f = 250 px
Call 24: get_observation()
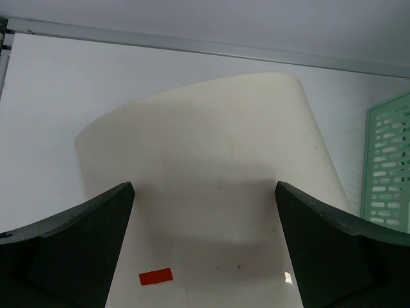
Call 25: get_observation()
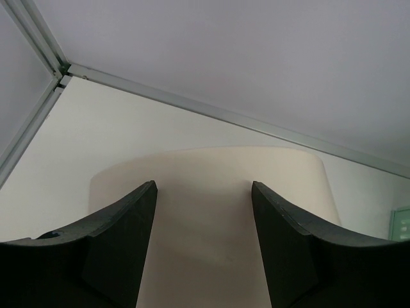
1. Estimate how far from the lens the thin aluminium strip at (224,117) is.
46.1 centimeters
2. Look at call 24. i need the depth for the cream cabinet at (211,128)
14.5 centimeters
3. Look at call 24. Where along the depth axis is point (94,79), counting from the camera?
40.2 centimeters
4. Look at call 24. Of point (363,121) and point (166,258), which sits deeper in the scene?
point (363,121)
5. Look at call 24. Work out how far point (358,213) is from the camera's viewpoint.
41.2 centimeters
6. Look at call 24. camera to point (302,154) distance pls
15.4 centimeters
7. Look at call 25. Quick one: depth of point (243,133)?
45.0 centimeters
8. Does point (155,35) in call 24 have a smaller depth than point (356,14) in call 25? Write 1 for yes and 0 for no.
0
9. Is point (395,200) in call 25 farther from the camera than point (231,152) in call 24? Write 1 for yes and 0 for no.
1
